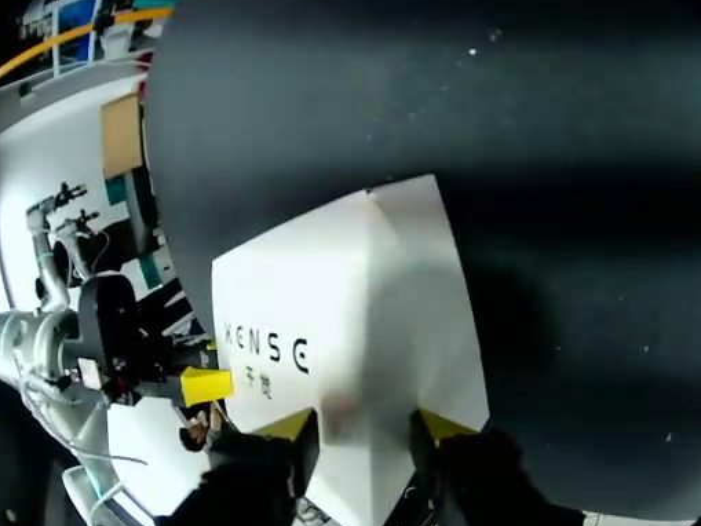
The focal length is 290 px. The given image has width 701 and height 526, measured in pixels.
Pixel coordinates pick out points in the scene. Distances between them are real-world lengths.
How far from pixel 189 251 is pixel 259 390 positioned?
431mm

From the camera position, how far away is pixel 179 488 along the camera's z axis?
83.75 inches

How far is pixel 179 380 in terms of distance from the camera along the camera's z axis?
175 millimetres

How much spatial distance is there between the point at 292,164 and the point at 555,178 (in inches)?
6.43

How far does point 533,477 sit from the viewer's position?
127 millimetres

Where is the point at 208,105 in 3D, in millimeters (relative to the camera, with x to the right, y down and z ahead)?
(-159, -183, 263)

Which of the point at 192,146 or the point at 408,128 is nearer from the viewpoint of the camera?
the point at 408,128

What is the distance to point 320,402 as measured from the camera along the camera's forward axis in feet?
0.345

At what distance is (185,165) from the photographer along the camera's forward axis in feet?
1.209

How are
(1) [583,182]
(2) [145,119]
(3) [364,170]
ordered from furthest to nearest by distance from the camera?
(2) [145,119], (3) [364,170], (1) [583,182]

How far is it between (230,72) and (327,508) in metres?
0.342

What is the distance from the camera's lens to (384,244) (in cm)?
9.6

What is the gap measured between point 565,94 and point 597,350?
10.9 cm

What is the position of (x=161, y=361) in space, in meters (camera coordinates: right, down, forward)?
(-0.180, 0.086, 0.219)

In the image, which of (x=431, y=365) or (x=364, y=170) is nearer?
(x=431, y=365)

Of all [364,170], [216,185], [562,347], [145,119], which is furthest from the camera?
[145,119]

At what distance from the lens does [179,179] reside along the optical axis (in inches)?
16.12

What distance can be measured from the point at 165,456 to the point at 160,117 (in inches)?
132.15

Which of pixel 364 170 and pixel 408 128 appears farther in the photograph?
pixel 364 170

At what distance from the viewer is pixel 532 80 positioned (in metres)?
0.080

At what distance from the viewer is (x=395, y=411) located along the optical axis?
9.2 centimetres

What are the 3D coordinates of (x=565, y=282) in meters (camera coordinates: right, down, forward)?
(0.090, 0.005, 0.096)

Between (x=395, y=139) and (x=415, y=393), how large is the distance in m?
0.116
